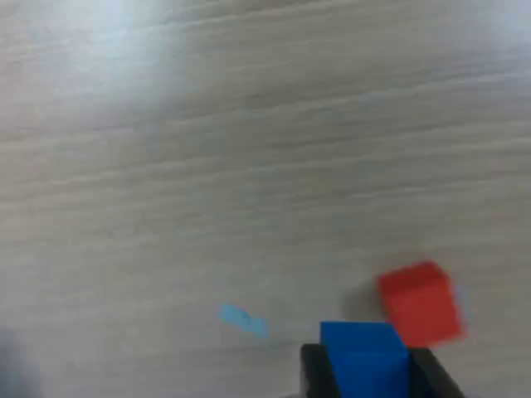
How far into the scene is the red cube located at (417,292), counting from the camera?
19.9 centimetres
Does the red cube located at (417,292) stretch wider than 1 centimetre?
Yes
